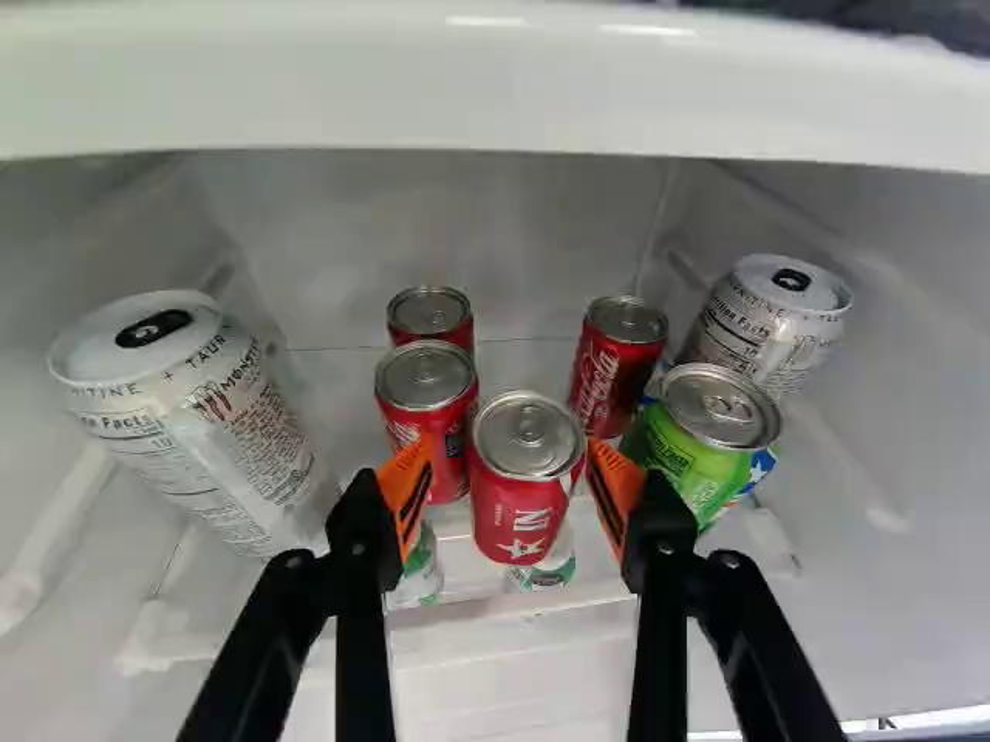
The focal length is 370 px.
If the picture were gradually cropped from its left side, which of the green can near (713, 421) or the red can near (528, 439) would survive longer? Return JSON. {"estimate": "the green can"}
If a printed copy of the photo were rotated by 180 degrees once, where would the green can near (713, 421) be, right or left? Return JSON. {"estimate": "left"}
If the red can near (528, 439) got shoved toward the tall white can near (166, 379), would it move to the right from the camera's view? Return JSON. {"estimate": "no"}
